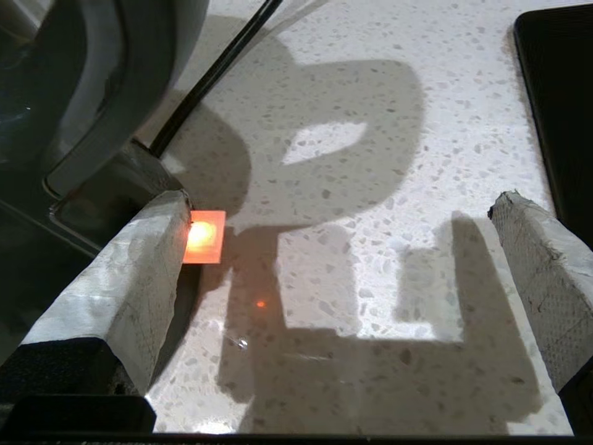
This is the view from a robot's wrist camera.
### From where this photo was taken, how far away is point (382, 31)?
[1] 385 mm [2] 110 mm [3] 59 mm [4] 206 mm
[4]

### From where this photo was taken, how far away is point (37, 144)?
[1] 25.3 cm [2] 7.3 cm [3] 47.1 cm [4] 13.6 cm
[2]

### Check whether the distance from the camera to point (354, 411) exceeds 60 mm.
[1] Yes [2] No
[1]

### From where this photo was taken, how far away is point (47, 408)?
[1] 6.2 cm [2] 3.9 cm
[1]

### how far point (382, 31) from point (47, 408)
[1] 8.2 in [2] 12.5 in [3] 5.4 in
[1]

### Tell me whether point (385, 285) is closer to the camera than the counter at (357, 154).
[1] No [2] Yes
[2]

